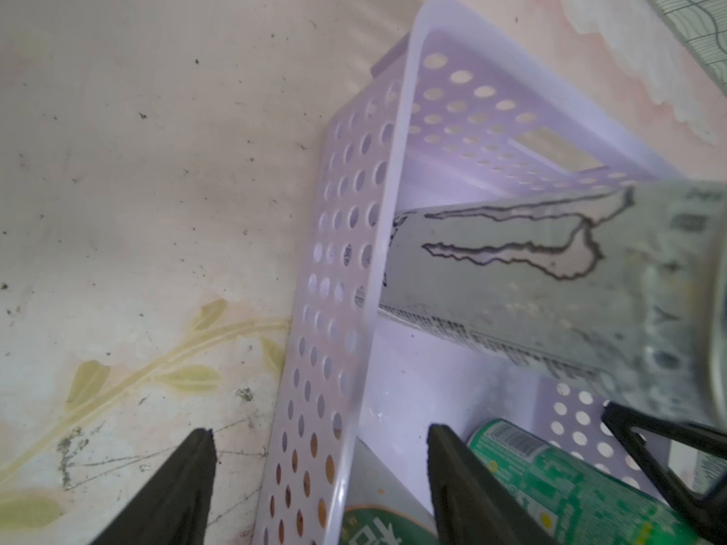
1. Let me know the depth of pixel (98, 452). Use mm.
Approx. 135 mm
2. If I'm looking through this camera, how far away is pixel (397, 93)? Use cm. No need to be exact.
Approx. 11 cm
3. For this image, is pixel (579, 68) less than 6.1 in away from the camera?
No
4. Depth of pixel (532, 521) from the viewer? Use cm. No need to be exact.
Approx. 7 cm
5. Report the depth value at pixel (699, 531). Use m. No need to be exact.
Approx. 0.18 m
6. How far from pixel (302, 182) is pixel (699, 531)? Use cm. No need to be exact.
Approx. 25 cm
